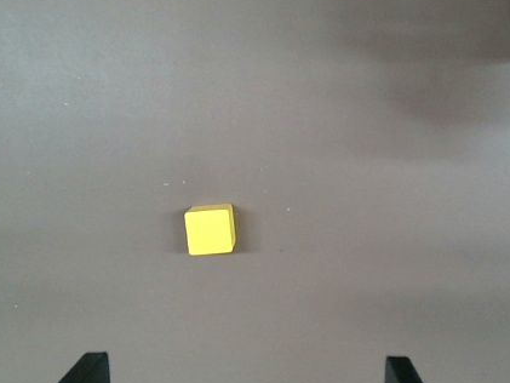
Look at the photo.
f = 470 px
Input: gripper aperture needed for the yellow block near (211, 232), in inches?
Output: 2.1 in
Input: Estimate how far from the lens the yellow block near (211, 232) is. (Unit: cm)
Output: 52.5 cm
